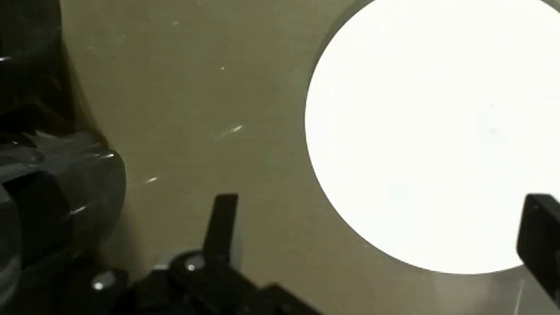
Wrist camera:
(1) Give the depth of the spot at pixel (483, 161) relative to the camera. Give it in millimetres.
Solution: 354 mm.
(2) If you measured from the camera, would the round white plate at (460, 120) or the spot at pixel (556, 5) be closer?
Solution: The spot at pixel (556, 5).
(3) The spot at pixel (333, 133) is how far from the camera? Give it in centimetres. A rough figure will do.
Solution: 40 cm.
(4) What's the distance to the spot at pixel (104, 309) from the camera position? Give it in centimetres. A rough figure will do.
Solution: 10 cm.
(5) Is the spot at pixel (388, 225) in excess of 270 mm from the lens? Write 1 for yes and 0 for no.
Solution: 1
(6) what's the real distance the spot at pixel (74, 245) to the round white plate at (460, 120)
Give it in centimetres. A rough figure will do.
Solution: 39 cm.
